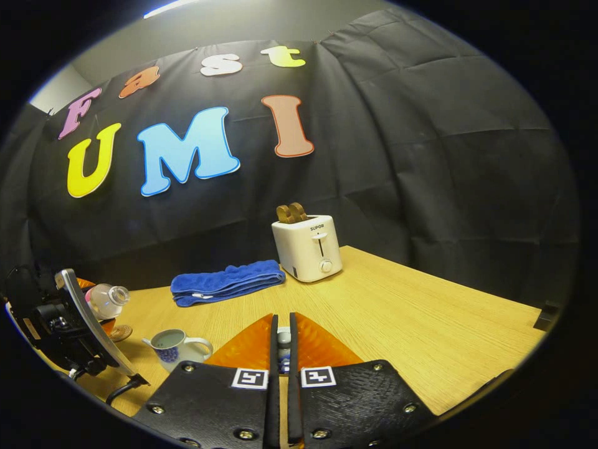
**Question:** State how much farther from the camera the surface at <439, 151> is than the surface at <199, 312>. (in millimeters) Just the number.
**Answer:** 111

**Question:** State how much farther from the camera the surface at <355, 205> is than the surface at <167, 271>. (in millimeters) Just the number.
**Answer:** 169

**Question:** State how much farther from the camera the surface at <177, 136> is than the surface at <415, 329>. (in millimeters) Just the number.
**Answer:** 347

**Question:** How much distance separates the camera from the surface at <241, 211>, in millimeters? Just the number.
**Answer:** 649

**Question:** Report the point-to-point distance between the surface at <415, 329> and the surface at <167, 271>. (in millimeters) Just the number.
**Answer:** 729

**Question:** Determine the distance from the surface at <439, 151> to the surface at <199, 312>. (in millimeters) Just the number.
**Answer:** 869

